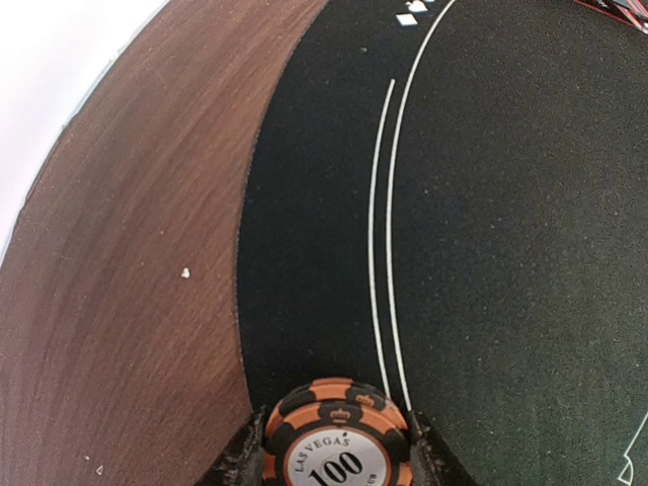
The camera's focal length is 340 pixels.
<question>How far does the surface at (588,155) lie from the point of view of this shot? Measure in centimeters. No need to be exact.</question>
<answer>~10 cm</answer>
<question>What's the depth of the black mat located at (506,253) in this frame? Measure in centimeters. No need to be exact.</question>
<answer>~10 cm</answer>
<question>Depth to the surface at (229,435), please. Measure in centimeters. No need to be exact.</question>
<answer>~11 cm</answer>
<question>I'm trying to figure out if the surface at (262,412) or the surface at (134,183) is closer to the camera. Which?</question>
<answer>the surface at (262,412)</answer>
